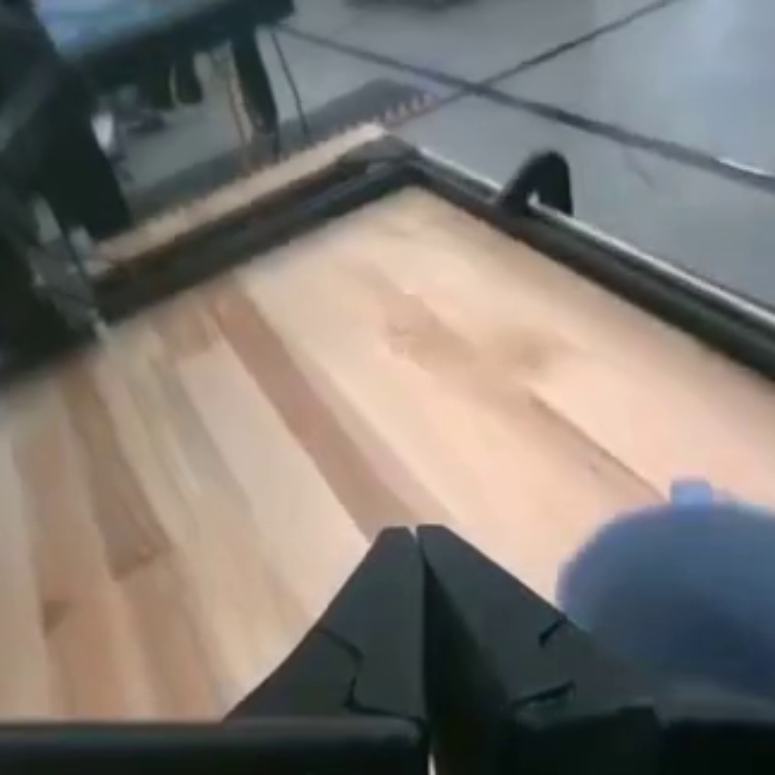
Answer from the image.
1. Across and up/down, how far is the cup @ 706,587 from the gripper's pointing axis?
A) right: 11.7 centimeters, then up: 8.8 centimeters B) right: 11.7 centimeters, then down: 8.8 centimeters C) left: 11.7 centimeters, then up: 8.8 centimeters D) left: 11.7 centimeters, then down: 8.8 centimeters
B)
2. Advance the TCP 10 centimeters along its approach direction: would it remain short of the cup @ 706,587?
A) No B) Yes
B)
